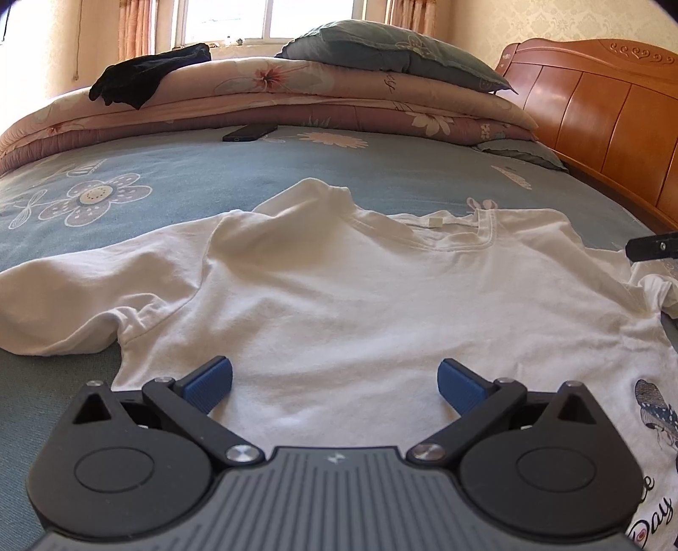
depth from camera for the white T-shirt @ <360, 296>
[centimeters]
Approximately 20.7 centimeters.
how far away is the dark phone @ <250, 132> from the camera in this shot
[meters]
0.621 meters from the camera.
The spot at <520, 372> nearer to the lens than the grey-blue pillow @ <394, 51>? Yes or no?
yes
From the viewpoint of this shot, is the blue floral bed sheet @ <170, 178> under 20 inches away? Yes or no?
yes
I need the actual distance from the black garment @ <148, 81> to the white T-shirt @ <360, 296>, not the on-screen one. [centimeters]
About 79.2 centimeters.
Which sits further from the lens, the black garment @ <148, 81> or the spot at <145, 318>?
The black garment @ <148, 81> sits farther back.
